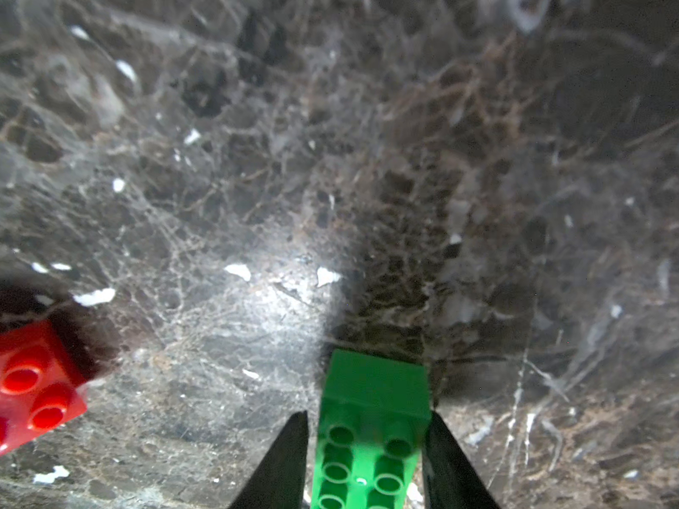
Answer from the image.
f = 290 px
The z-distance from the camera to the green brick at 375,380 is 8.8 centimeters.
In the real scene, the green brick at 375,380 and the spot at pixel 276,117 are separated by 7.5 centimeters, point to point.
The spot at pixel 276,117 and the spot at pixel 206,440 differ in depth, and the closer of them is the spot at pixel 276,117.
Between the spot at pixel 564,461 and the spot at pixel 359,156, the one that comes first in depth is the spot at pixel 359,156.
